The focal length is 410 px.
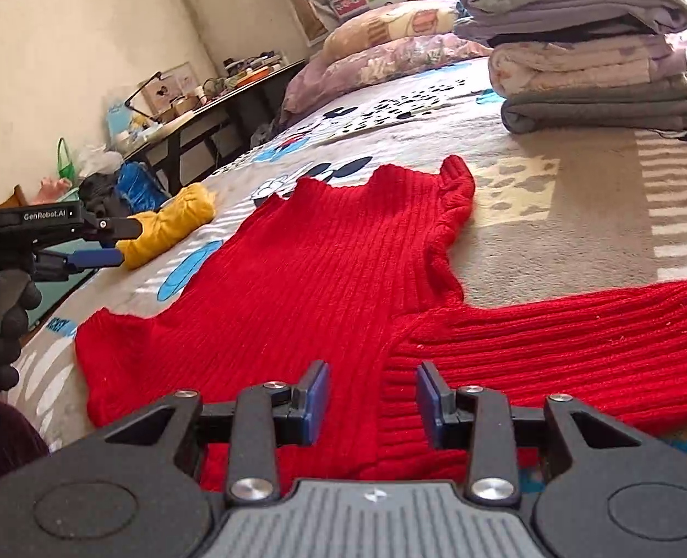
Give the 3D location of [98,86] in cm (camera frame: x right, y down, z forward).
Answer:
(-124.8, -95.0, 163.0)

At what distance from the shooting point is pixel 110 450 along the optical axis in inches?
2.43

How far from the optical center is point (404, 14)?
4.019ft

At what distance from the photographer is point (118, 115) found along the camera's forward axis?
165.1 centimetres

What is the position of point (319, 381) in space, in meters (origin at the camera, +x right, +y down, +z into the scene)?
(-0.007, 0.030, 0.117)

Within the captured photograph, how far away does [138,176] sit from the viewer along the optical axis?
142.1 centimetres

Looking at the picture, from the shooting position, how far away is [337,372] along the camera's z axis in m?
0.22

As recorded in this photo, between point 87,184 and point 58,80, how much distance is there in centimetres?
73.2

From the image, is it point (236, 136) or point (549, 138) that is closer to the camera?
point (549, 138)

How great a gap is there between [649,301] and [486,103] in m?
0.54

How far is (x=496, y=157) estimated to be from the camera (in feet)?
1.33

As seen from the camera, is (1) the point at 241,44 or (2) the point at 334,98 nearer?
(2) the point at 334,98

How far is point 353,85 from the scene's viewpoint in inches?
52.79

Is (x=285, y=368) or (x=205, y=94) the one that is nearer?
(x=285, y=368)

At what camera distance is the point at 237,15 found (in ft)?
6.24

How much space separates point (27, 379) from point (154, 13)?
7.331 ft

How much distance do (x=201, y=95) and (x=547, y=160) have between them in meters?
1.96
